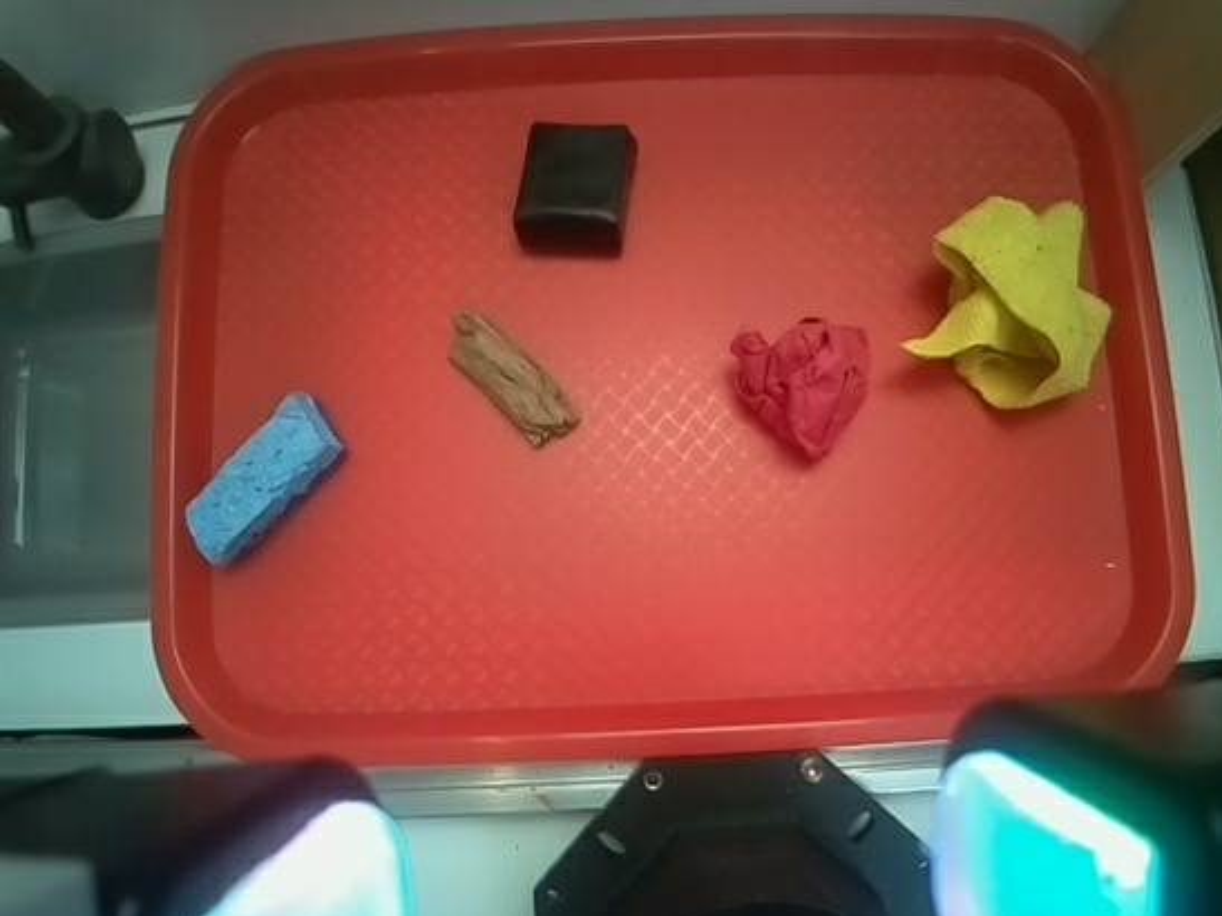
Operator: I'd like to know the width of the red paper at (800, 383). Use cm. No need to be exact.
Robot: The red paper at (800, 383): about 5 cm.
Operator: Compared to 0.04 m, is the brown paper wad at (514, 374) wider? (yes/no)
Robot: no
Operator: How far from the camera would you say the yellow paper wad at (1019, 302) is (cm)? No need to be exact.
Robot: 27 cm, roughly.
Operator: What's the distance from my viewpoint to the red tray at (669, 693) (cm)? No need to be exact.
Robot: Estimated at 29 cm.
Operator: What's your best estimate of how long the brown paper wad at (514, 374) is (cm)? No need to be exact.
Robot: Around 7 cm, longest side.
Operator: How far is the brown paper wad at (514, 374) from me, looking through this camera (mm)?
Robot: It's roughly 294 mm from the lens.
